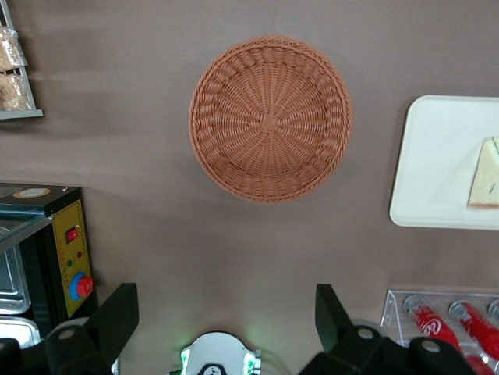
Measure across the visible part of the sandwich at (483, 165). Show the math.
Real span: about 14.1 cm
Edges: (483, 141), (483, 207)
Span in pixels = 207 - 141 = 66 px
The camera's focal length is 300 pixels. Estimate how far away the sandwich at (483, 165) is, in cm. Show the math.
Depth = focal length * real span / span in pixels = 300 * 14.1 / 66 = 64.1 cm
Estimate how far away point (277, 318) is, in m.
0.74
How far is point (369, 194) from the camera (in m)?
0.64
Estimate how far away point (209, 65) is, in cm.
56.8
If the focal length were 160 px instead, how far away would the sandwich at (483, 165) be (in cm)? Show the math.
Depth = focal length * real span / span in pixels = 160 * 14.1 / 66 = 34.2 cm
